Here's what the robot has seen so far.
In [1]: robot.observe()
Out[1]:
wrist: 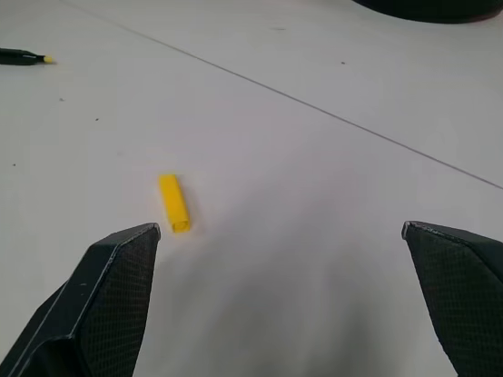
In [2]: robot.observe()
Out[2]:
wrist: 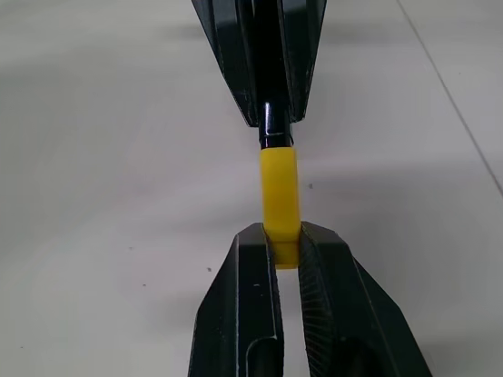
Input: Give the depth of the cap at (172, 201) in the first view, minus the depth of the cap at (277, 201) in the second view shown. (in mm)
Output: 75
